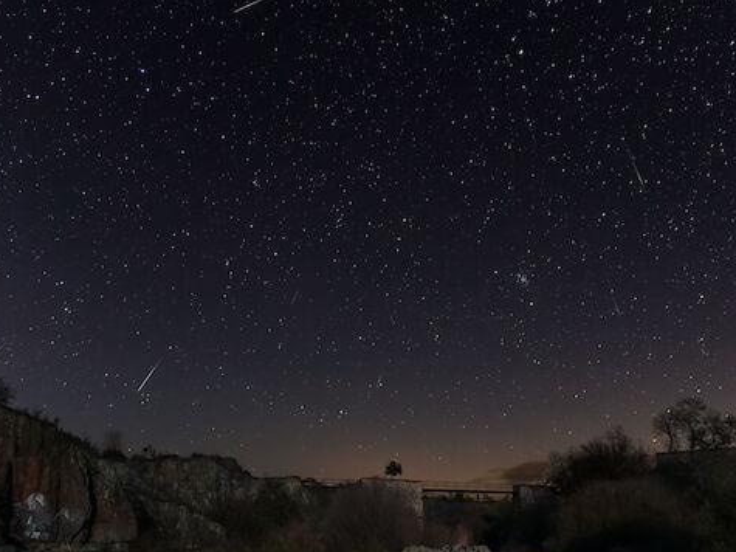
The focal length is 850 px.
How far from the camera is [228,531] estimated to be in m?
51.8

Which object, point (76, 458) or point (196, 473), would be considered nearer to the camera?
point (76, 458)

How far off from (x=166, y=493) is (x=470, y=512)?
101 ft

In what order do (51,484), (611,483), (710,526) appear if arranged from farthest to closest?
(611,483), (51,484), (710,526)

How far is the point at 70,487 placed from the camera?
4238 centimetres

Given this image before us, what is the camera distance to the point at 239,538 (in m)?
50.1

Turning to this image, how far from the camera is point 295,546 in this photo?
4466cm

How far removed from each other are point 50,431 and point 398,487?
22.6m

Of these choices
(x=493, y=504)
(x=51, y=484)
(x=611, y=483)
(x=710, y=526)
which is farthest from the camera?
(x=493, y=504)

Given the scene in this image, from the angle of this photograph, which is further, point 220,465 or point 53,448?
point 220,465

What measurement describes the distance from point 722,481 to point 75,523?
97.7ft

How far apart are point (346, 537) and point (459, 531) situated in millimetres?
10016

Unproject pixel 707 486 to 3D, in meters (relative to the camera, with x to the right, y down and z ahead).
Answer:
(14.32, 8.86, 34.74)

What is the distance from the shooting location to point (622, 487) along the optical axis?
48.3m

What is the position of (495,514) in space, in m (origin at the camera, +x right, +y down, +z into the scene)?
(11.07, 20.69, 72.75)

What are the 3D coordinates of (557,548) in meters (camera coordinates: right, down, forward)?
(11.16, 16.05, 49.09)

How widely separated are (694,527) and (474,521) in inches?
1572

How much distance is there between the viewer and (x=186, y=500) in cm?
5486

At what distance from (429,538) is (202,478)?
1770 cm

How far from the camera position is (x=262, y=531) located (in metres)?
51.1

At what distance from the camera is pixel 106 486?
44.9 metres

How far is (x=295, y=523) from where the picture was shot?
49314mm

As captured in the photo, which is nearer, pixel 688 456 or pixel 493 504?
pixel 688 456
